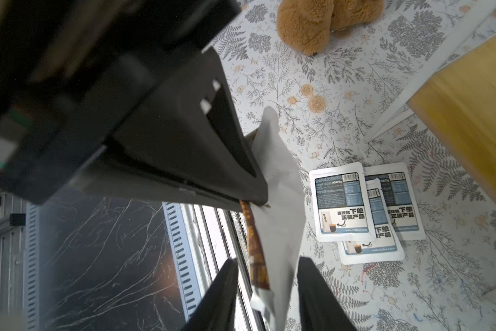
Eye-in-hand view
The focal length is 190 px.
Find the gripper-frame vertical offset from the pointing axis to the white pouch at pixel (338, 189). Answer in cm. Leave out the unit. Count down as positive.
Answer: +11.7
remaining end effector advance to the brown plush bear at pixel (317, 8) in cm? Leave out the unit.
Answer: 37.9
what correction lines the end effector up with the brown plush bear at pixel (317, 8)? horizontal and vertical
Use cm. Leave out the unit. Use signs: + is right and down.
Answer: (+9.0, -15.9)
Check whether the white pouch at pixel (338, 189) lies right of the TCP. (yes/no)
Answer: Yes.
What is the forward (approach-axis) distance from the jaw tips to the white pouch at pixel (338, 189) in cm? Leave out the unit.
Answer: 22.9
